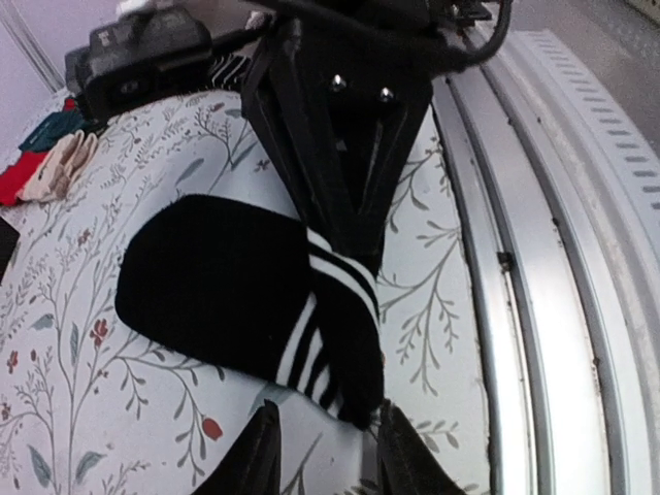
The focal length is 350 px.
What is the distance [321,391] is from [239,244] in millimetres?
77

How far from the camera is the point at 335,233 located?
12.6 centimetres

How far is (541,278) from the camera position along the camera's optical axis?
0.122m

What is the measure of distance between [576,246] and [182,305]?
0.174 metres

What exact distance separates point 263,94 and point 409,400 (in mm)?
136

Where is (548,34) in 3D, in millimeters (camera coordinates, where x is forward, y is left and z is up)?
(222, -188, 177)

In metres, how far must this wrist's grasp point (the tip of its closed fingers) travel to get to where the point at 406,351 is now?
0.041

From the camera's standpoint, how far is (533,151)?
0.159m

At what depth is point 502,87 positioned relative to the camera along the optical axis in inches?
7.56

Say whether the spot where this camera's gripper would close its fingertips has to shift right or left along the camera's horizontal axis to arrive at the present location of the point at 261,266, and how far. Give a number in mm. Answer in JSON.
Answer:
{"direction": "left", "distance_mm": 28}

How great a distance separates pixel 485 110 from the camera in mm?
184

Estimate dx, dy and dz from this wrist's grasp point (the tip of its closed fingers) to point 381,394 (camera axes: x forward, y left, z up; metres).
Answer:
(0.012, -0.017, 0.003)

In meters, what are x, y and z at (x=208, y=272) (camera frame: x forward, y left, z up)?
(0.153, 0.053, -0.014)

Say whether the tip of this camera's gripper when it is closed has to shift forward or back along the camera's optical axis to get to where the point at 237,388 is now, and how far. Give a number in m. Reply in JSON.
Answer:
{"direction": "forward", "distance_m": 0.034}

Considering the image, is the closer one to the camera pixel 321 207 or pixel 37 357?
pixel 321 207

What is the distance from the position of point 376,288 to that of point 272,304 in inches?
1.66

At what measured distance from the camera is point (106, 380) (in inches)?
5.58

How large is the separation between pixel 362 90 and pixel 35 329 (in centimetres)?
24.2

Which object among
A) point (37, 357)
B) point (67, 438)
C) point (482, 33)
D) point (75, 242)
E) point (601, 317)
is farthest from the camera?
point (482, 33)

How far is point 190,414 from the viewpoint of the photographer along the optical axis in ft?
0.409

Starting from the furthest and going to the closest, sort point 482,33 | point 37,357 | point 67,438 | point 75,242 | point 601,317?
1. point 482,33
2. point 75,242
3. point 37,357
4. point 67,438
5. point 601,317

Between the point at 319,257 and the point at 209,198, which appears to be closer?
the point at 319,257

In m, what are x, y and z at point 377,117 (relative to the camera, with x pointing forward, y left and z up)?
(0.140, -0.021, 0.052)

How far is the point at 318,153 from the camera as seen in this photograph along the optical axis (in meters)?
0.119

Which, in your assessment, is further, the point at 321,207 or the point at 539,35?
the point at 539,35

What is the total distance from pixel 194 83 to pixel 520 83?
0.195 metres

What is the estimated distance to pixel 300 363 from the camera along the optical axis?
0.121 m
